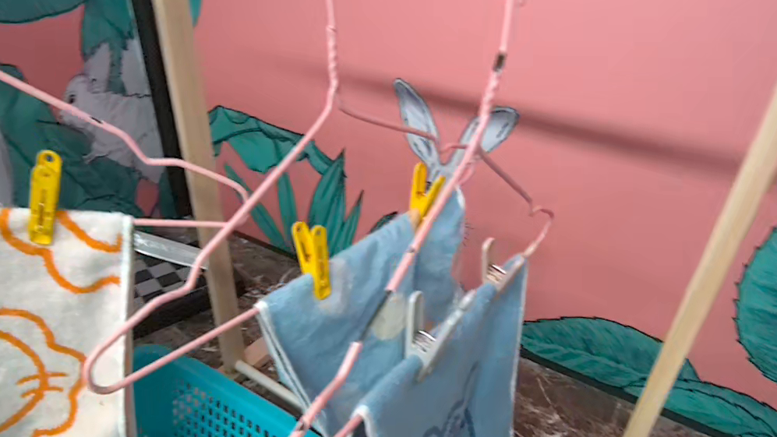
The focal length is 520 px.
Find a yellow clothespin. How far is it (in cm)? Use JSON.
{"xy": [309, 240], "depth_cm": 38.3}
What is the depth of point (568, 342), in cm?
69.2
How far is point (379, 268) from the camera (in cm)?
44.3
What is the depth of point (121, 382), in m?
0.41
